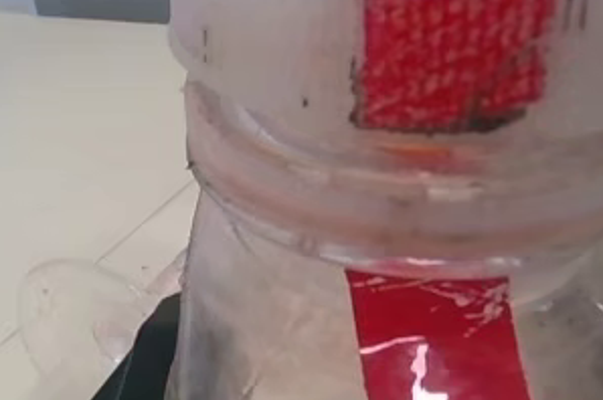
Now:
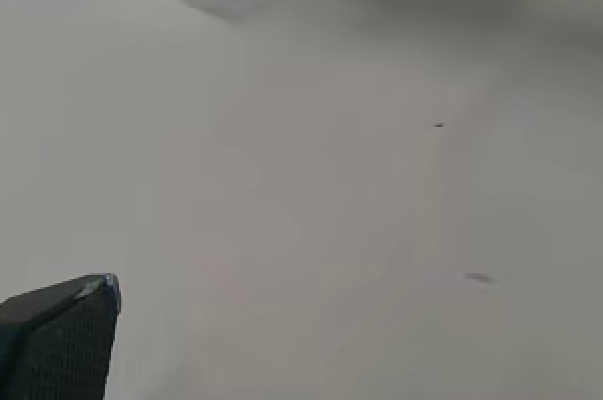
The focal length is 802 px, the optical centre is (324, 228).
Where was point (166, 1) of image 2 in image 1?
out of view
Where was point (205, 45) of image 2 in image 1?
out of view
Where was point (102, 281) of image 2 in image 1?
on the gripper
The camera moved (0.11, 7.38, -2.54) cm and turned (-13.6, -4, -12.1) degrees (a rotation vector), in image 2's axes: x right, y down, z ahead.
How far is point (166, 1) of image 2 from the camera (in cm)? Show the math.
Same point in image 1: out of view, so can't triangulate
Depth ~ 29.5 cm
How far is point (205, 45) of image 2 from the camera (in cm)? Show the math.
Same point in image 1: out of view, so can't triangulate
Depth ~ 27.7 cm
